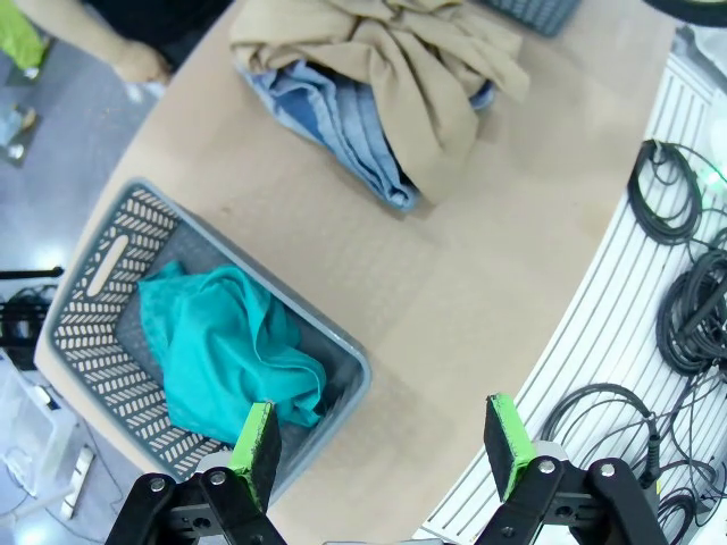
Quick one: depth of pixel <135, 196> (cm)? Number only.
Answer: 37.1
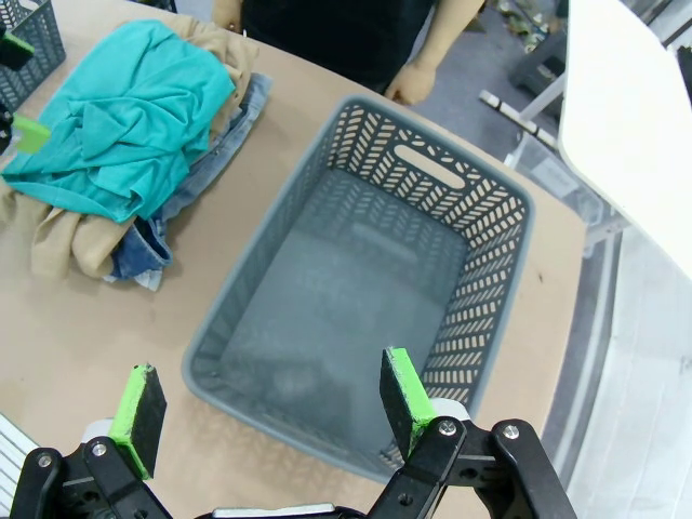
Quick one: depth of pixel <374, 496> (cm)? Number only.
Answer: 37.3
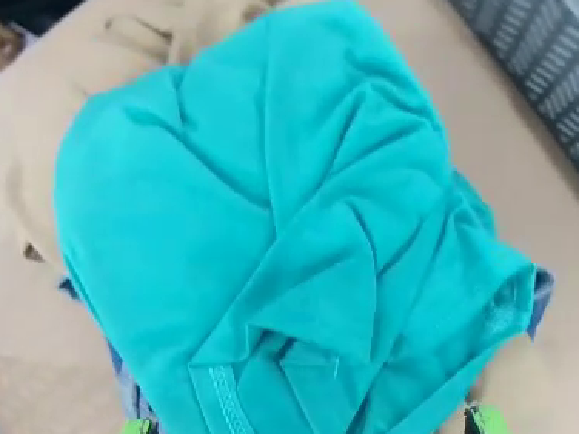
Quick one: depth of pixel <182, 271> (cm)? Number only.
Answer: 21.8
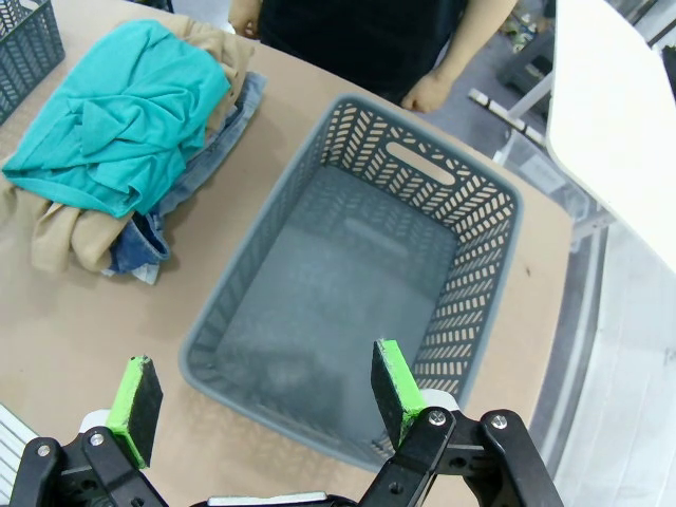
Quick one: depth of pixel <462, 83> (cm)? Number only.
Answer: 179.9
